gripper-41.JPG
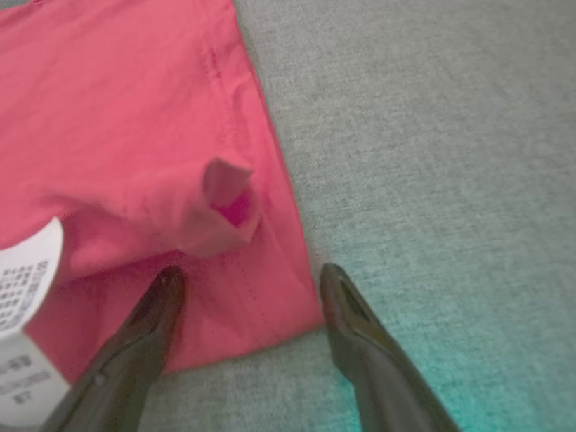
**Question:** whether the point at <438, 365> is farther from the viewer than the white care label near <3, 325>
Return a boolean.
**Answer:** True

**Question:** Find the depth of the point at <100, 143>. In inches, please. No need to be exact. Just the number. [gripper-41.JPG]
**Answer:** 5

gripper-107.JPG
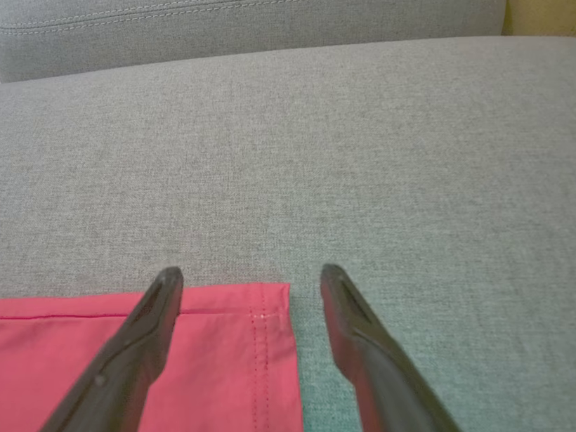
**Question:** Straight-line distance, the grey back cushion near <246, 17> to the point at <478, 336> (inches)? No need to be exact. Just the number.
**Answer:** 13

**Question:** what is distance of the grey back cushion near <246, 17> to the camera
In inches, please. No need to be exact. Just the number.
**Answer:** 13

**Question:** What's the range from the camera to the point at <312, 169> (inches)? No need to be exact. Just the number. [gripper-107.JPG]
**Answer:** 7

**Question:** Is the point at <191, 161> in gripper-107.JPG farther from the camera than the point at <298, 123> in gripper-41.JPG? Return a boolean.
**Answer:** True

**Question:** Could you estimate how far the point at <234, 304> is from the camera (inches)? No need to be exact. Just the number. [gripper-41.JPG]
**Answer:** 4

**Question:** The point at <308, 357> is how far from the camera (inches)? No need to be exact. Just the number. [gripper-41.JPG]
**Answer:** 4

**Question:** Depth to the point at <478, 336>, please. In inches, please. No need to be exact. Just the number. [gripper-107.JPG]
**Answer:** 6

